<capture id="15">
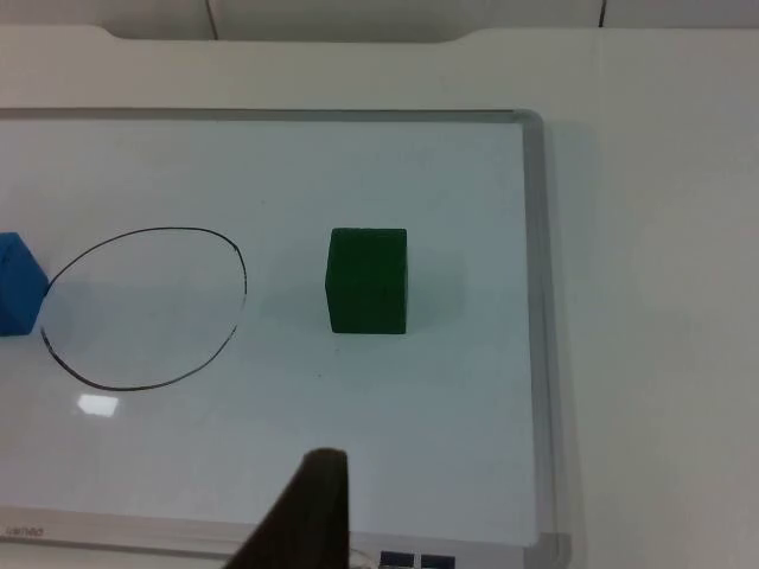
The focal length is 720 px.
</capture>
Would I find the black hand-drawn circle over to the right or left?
left
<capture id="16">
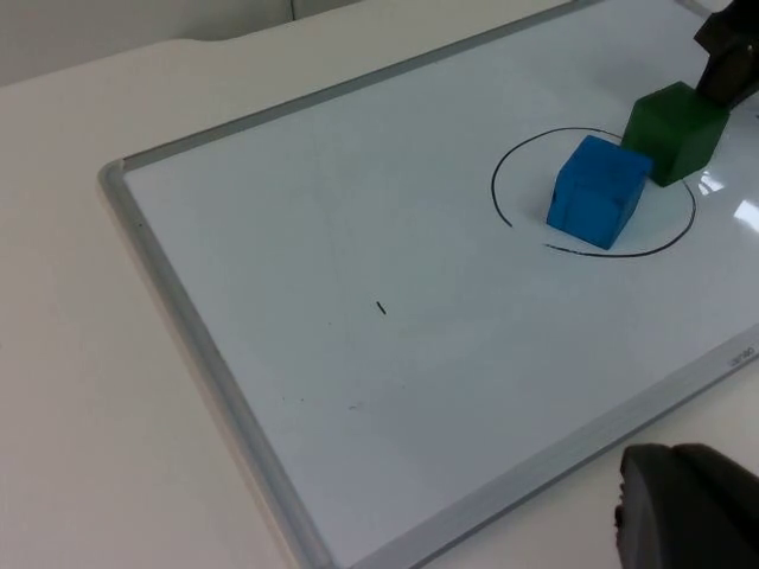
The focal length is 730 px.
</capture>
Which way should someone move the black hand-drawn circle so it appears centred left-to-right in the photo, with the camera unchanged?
left
